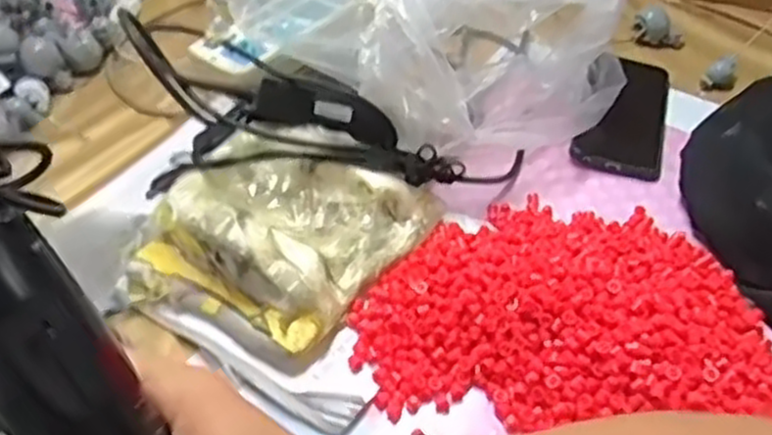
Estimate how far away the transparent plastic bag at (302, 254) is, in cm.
55.0
